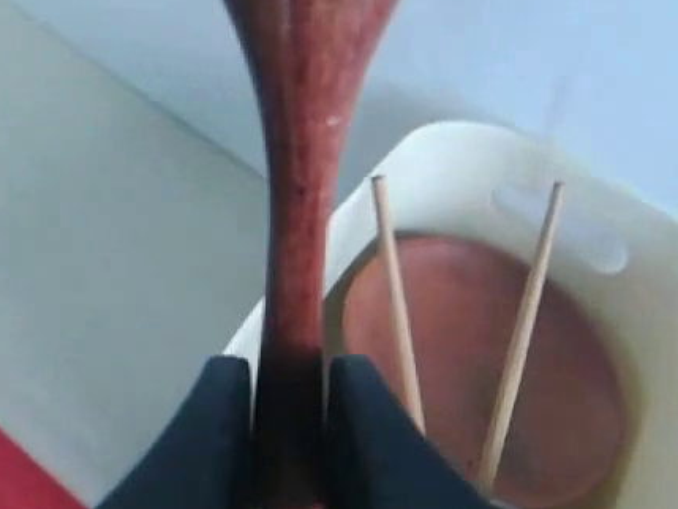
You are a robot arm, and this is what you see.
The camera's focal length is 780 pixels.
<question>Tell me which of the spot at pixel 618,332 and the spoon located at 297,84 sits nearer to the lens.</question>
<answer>The spoon located at 297,84, I think.</answer>
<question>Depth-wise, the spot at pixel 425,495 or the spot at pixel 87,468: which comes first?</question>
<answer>The nearer one is the spot at pixel 425,495.</answer>
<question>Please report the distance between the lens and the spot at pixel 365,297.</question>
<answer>Roughly 16.0 in.</answer>
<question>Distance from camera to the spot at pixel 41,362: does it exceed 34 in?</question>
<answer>no</answer>
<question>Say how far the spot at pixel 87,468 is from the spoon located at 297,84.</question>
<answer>Straight line: 13.8 in.</answer>
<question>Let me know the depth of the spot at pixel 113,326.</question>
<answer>Close to 17.7 in.</answer>
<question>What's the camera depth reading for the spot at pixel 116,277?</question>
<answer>Somewhere near 18.6 in.</answer>
